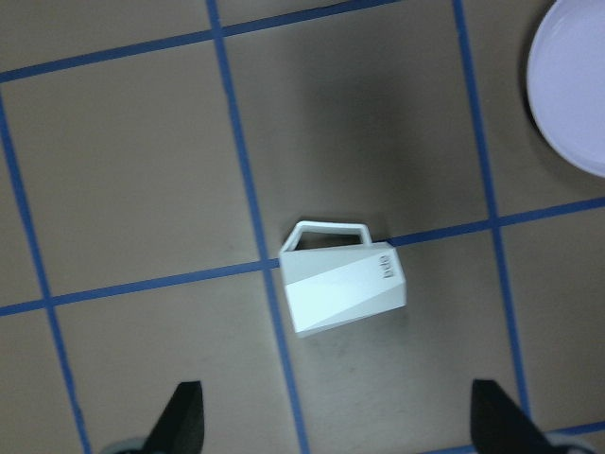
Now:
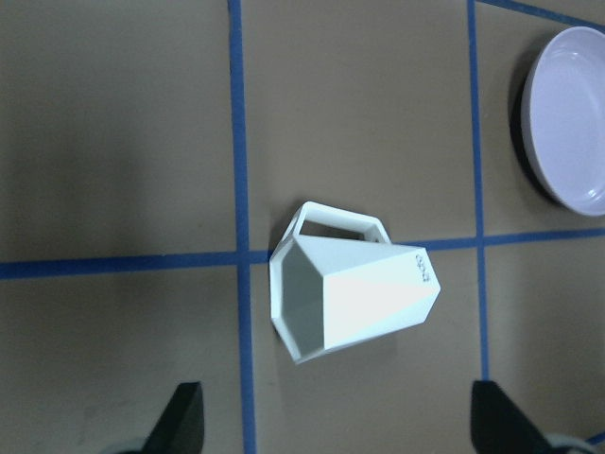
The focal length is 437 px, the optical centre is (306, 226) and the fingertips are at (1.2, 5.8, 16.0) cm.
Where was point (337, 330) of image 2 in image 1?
[305, 320]
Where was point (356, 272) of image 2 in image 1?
[316, 279]
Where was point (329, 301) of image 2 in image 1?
[295, 302]
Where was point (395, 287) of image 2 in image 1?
[355, 285]
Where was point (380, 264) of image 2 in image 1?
[341, 269]
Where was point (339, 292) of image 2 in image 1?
[304, 295]
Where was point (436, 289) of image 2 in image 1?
[400, 282]
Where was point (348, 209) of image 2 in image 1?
[335, 221]
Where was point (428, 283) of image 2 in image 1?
[391, 278]
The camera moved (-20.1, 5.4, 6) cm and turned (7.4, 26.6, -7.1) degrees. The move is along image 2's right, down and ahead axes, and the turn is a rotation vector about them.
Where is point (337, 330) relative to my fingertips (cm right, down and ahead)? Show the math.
In image 1: (305, 320)
Lens distortion: small
Corrected for the turn = (305, 320) rotated by (-7.4, -26.6, 7.1) degrees = (63, 383)
Parallax in x = 63 - 337 = -274 px
Pixels from centre = 63 - 306 = -243 px
Depth = (focal length * move right - pixels from centre * move ahead) / parallax = (437 * (-20.1) - (-243) * 6) / (-274) = (-8783.7 - (-1458)) / (-274) = -7325.7 / (-274) = 26.7 cm
Right of the camera = (x - centre x) * depth / focal length = (337 - 306) * 26.7 / 437 = 1.9 cm
Down from the camera = (y - centre y) * depth / focal length = (330 - 226) * 26.7 / 437 = 6.4 cm
Offset = (right, down, depth) - fingertips = (1.9, 6.4, 26.7) - (1.2, 5.8, 16.0) = (0.7, 0.6, 10.7) cm
Is that point where the fingertips would close? no
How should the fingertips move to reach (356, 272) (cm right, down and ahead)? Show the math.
In image 1: (316, 279)
Lens distortion: small
Corrected for the turn = (316, 279) rotated by (-7.4, -26.6, 7.1) degrees = (85, 335)
Parallax in x = 85 - 356 = -271 px
Pixels from centre = 85 - 306 = -221 px
Depth = (focal length * move right - pixels from centre * move ahead) / parallax = (437 * (-20.1) - (-221) * 6) / (-271) = (-8783.7 - (-1326)) / (-271) = -7457.7 / (-271) = 27.5 cm
Right of the camera = (x - centre x) * depth / focal length = (356 - 306) * 27.5 / 437 = 3.1 cm
Down from the camera = (y - centre y) * depth / focal length = (272 - 226) * 27.5 / 437 = 2.9 cm
Offset = (right, down, depth) - fingertips = (3.1, 2.9, 27.5) - (1.2, 5.8, 16.0) = (1.9, -2.9, 11.5) cm
Is that point where the fingertips would close? no
